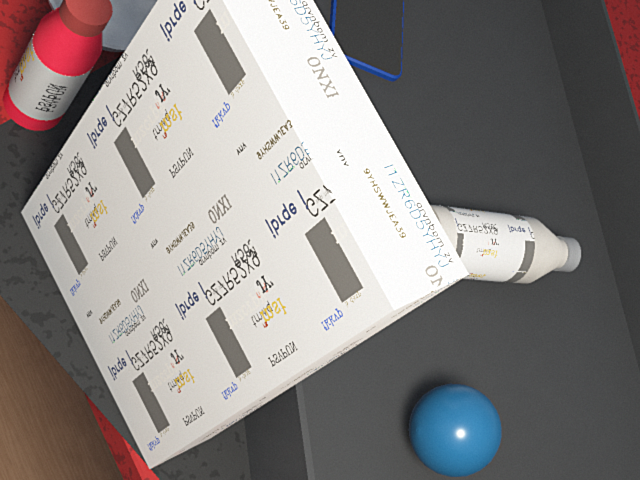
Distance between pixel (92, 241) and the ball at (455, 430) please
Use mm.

282 millimeters

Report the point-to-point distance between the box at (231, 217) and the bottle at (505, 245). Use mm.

370 millimeters

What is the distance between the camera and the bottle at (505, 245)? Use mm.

846 millimeters

